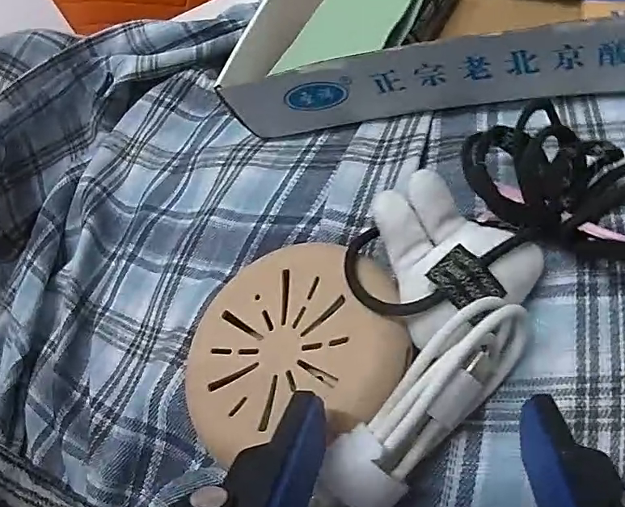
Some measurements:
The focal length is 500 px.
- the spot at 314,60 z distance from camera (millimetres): 227
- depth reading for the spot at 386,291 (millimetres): 145
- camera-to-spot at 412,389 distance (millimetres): 115
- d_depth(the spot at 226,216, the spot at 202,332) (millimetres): 58
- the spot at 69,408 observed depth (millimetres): 208
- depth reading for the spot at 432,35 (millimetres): 236
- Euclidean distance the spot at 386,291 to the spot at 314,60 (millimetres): 134
